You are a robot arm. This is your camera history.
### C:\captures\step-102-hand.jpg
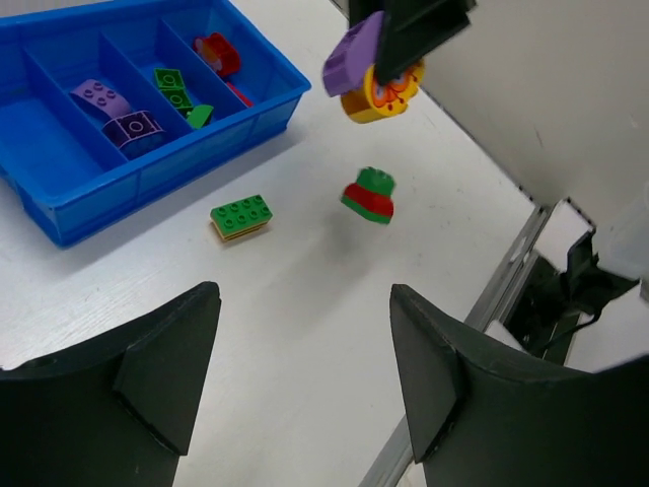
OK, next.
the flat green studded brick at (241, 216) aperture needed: 1.5 inches
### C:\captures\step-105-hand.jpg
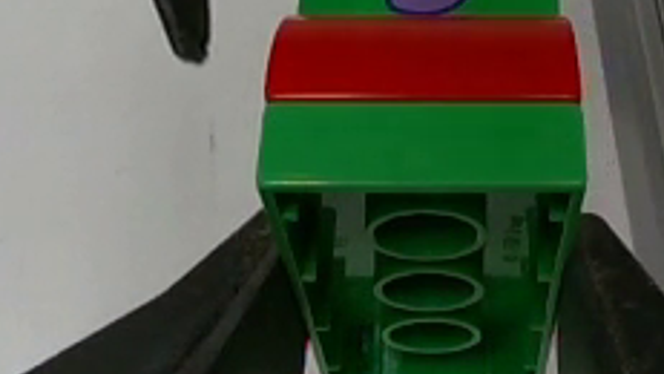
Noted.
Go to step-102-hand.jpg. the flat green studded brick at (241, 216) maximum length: 2.6 inches
